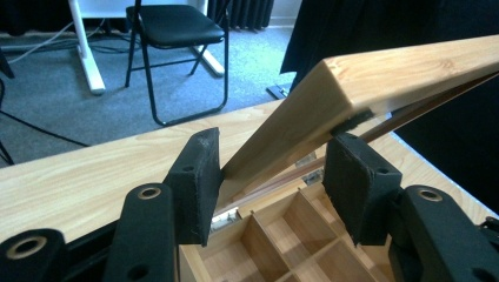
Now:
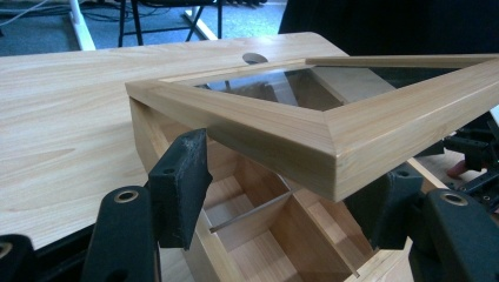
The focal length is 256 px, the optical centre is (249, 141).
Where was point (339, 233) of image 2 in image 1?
out of view
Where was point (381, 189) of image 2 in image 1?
on the gripper
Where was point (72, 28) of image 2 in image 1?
[80, 63]
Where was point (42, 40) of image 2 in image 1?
[51, 76]
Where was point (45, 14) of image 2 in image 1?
[53, 49]
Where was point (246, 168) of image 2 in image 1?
out of view
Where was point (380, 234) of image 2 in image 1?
on the gripper
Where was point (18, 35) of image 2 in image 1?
[28, 73]
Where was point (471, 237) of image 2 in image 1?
on the gripper
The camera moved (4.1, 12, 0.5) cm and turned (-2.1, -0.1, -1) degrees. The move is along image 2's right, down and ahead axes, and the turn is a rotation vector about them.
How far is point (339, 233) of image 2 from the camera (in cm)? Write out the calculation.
In image 1: out of view, so can't triangulate
Depth ≈ 25.8 cm
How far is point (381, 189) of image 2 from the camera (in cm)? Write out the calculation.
In image 1: it moves with the camera, so can't triangulate
Depth ≈ 7.5 cm
